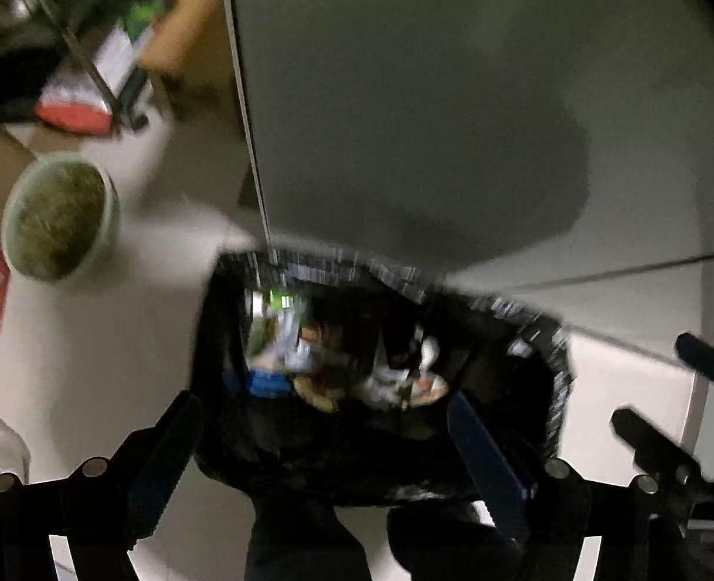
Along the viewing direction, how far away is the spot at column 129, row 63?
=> 53.0 cm.
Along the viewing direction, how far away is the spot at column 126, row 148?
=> 63.3 cm.
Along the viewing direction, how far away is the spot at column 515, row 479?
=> 7.1 cm.
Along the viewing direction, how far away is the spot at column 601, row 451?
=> 80.0 cm.
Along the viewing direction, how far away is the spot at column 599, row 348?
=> 82.0 cm.
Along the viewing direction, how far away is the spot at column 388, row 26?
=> 12.8 cm.
